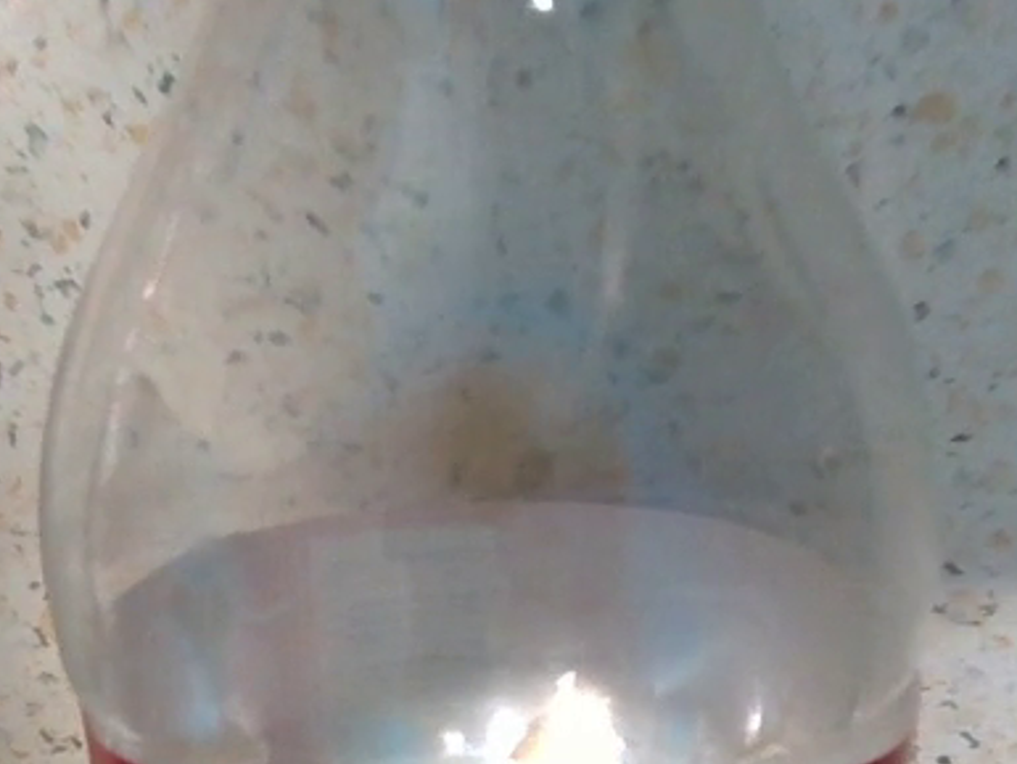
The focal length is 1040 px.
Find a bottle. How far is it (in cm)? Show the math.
Location: (600, 426)
Edges: (43, 526), (925, 526)
Span in pixels = 925 − 43 = 882 px
Physical span ≈ 10.9 cm
Distance = focal length × physical span ÷ span in pixels = 1040 × 10.9 ÷ 882 = 12.9 cm
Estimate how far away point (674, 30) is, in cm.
11.5
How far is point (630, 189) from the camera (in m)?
0.118
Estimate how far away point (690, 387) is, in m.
0.123
